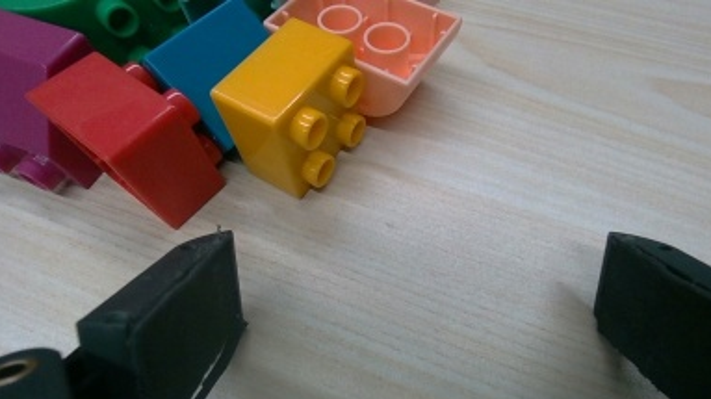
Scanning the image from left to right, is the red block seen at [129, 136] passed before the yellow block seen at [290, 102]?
yes
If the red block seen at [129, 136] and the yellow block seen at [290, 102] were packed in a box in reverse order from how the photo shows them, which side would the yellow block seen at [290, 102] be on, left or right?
left
